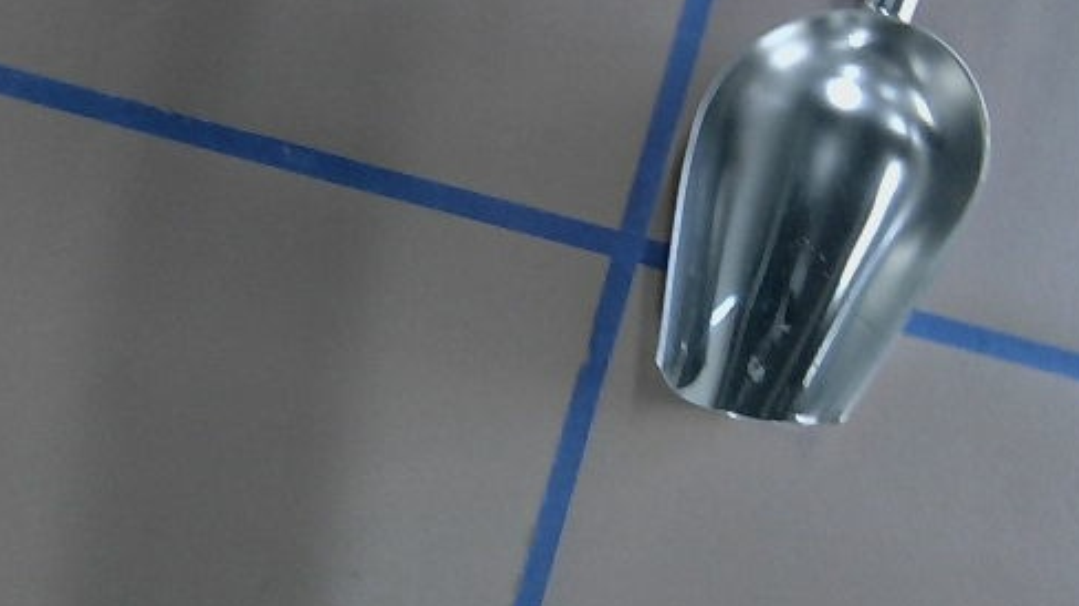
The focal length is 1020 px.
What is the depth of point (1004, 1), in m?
0.378
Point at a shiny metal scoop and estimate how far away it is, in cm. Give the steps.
Location: (828, 217)
Endpoints: (775, 29), (988, 140)
Size in pixels = √((988 − 775)² + (140 − 29)²) = 240 px
Real size ≈ 7.8 cm
Distance = focal length × real size / size in pixels = 1020 × 7.8 / 240 = 33.1 cm
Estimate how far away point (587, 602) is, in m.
0.370
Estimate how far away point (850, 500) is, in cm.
37.7
